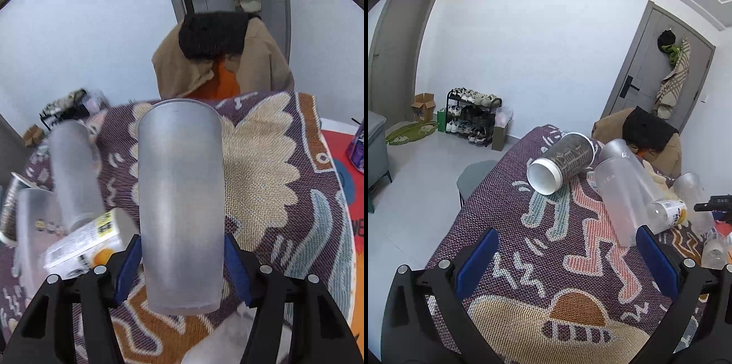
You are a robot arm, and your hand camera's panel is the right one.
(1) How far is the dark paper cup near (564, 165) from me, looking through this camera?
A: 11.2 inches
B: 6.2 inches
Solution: A: 11.2 inches
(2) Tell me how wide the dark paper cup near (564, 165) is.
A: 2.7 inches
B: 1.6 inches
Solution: A: 2.7 inches
